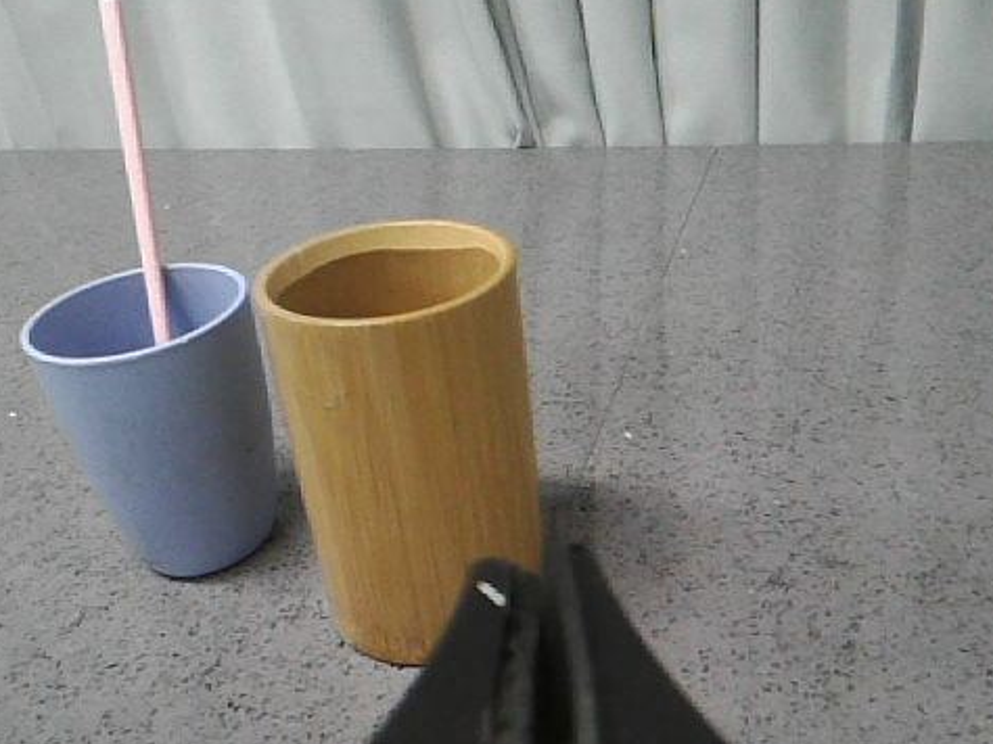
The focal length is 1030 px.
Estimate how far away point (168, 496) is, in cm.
37.5
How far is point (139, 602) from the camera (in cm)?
39.4
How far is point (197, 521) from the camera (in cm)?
38.5
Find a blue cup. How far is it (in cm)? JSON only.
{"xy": [168, 423], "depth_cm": 35.8}
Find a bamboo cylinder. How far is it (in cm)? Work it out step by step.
Location: (394, 490)
Edge pixels: (298, 466), (530, 412)
Span in the image = sqrt((530 - 298)^2 + (466 - 412)^2) = 238 px
Real span: about 7.6 cm
Depth = focal length * real span / span in the image = 1030 * 7.6 / 238 = 32.9 cm
